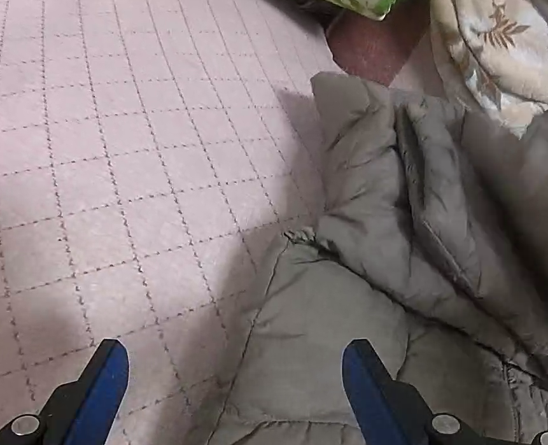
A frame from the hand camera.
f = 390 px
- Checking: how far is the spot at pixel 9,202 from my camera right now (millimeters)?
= 169
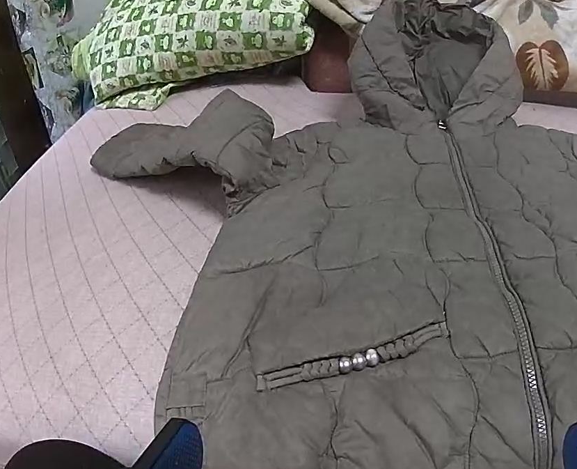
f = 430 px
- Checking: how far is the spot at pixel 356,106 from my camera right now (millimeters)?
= 749
